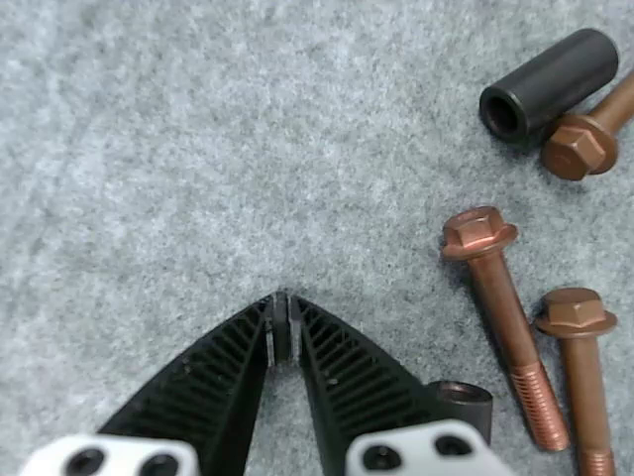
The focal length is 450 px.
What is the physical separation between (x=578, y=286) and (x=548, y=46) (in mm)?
70

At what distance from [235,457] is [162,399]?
0.02 meters

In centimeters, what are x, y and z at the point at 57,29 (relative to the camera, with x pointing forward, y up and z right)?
(11.2, 5.1, -6.2)

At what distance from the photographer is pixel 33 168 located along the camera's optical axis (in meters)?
0.11

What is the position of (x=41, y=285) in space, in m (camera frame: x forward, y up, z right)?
(0.114, -0.013, -0.066)

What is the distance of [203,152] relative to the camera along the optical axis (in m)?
0.12

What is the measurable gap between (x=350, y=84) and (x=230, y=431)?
8.9 centimetres

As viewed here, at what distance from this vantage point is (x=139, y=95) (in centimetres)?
11.5

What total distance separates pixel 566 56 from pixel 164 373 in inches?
4.91

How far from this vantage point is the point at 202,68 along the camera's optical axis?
117 millimetres

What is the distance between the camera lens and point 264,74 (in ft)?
0.39

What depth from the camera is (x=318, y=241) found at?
12.2cm

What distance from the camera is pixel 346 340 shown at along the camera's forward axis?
0.10m

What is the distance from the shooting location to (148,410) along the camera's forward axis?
84 mm

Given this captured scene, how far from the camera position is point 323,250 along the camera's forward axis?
0.401ft

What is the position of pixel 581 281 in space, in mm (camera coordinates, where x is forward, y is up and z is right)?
(132, -14, 81)

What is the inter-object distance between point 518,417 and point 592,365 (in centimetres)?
2.6

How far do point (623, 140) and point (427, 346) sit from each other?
0.09 meters
